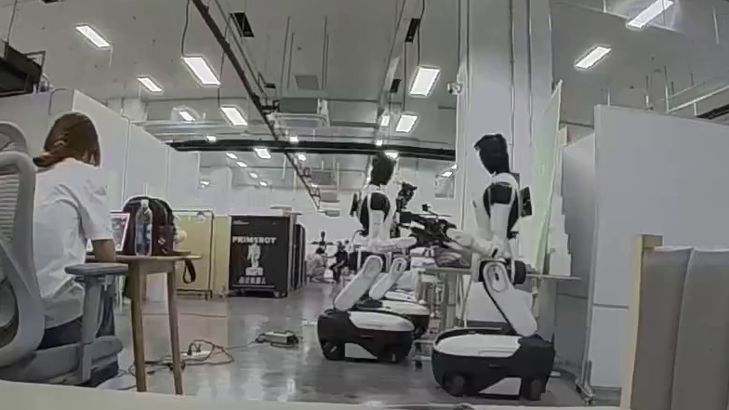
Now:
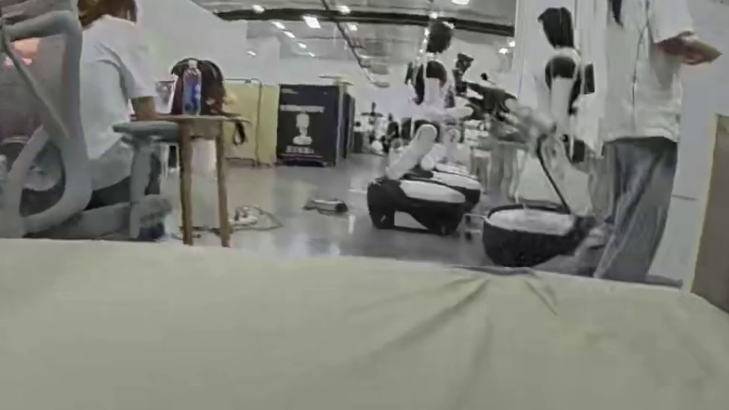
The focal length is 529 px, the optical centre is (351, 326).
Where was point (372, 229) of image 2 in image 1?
[323, 361]
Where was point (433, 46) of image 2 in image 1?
[377, 176]
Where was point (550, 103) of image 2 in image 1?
[489, 229]
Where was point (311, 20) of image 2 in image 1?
[261, 151]
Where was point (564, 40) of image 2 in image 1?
[500, 166]
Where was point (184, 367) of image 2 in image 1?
out of view
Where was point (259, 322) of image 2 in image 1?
out of view
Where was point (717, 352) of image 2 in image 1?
out of view
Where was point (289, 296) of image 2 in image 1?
out of view
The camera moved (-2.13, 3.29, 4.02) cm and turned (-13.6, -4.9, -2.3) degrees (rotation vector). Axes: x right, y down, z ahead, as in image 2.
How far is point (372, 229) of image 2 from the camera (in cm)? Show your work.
Same point in image 1: (323, 361)
Lens distortion: small
With the camera's turn undone = (323, 361) rotated by (13.6, 4.9, 2.3) degrees = (370, 234)
Shift in y = 234 - 229 = 5 px, too small to triangulate
Depth ≈ 371.9 cm
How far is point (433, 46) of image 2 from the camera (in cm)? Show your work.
Same point in image 1: (377, 176)
Lens distortion: too large to triangulate
Depth ≈ 340.4 cm
